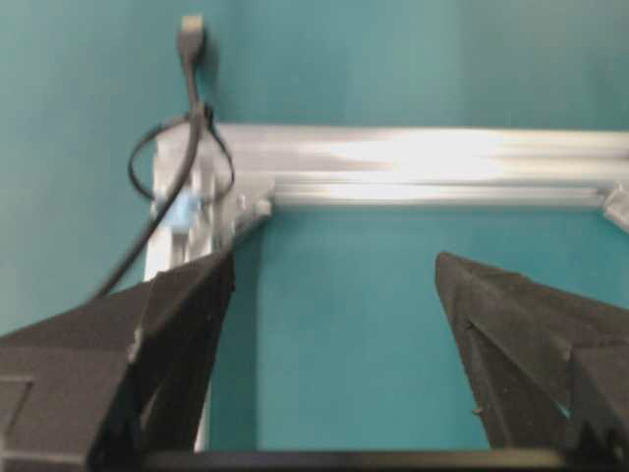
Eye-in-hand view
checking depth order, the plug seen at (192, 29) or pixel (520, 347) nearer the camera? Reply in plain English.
Pixel (520, 347) sits closer.
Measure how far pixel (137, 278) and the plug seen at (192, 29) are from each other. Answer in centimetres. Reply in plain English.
~15.1 centimetres
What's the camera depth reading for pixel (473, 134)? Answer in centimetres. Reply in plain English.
Its depth is about 32.6 centimetres.
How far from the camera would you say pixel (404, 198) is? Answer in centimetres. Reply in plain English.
Maybe 33.1 centimetres.
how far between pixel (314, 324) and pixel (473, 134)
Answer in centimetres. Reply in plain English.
Estimated: 12.6 centimetres.
